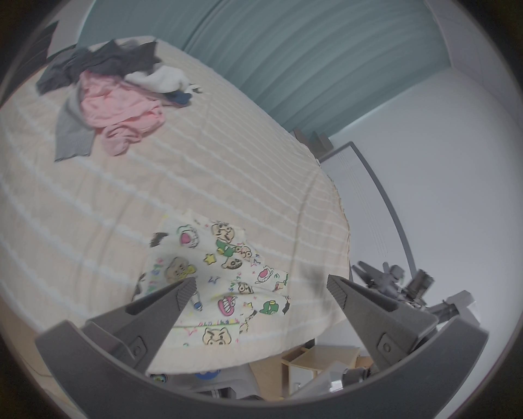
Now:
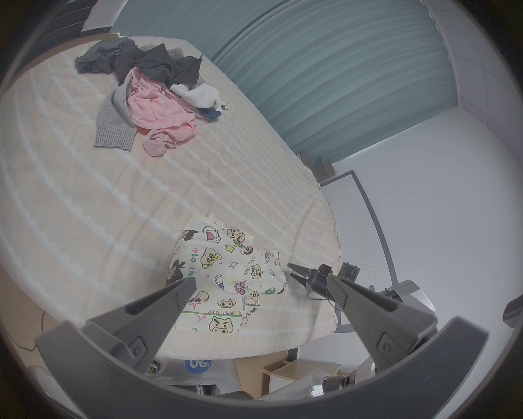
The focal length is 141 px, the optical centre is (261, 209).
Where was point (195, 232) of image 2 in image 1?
[166, 235]
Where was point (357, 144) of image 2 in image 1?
[352, 114]
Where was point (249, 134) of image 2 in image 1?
[231, 114]
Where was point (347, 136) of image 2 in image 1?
[341, 106]
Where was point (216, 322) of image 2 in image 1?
[211, 333]
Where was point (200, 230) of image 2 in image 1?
[173, 231]
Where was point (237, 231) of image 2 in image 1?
[224, 226]
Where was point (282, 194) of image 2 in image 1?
[277, 175]
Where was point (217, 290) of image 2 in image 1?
[206, 298]
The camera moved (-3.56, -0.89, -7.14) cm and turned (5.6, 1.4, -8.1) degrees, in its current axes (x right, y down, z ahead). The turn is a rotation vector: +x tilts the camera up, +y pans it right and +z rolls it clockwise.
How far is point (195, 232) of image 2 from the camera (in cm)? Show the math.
Same point in image 1: (166, 235)
Lens distortion: too large to triangulate
Depth ≈ 28.7 cm
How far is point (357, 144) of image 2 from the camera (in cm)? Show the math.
Same point in image 1: (352, 114)
Lens distortion: too large to triangulate
Depth ≈ 143.4 cm
